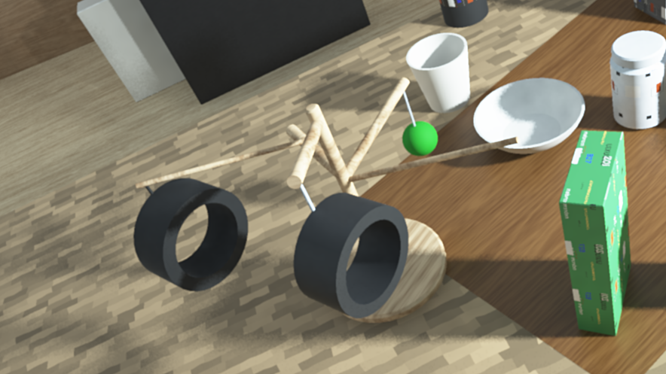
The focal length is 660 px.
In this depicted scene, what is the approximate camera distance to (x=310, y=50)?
8.877ft

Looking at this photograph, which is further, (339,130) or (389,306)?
(339,130)

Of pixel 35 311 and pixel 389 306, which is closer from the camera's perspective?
pixel 389 306

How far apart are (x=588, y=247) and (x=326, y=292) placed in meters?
0.225

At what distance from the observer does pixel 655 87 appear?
0.769 meters

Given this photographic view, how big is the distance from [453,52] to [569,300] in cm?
42.4

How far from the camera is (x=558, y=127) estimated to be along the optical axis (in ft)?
2.829

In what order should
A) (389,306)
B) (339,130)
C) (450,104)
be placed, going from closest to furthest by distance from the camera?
(389,306) → (450,104) → (339,130)

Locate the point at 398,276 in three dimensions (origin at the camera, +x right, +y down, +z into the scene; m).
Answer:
(0.060, 0.082, 0.604)

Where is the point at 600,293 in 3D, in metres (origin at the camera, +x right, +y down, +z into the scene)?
(0.243, 0.097, 0.602)

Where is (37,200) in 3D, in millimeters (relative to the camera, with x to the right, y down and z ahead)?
(-523, 24, 1175)

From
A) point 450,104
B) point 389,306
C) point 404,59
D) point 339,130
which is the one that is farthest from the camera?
point 404,59

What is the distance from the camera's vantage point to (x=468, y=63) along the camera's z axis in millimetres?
1035

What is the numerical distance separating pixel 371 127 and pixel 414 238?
16.4 cm

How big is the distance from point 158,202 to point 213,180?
414 millimetres

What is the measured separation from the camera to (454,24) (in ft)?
3.656

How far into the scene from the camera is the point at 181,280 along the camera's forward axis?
24.93 inches

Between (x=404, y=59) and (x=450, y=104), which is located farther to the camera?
(x=404, y=59)

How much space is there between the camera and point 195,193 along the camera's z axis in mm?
625

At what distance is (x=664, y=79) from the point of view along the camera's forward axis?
769 millimetres

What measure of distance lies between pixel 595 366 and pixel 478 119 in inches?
14.39

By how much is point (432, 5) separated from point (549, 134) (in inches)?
75.67

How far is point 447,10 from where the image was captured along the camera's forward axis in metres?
1.104
